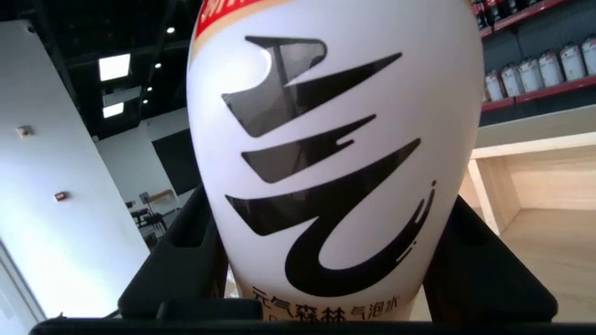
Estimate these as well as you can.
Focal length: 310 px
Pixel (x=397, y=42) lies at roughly 0.05 metres from the camera.
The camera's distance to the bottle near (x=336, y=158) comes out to 0.06 metres.
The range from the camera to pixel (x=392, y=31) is 0.05 metres.
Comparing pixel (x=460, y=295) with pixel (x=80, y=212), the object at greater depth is pixel (x=80, y=212).
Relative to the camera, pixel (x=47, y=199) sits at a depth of 2.80 metres.
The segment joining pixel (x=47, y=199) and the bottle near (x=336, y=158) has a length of 3.59 metres.
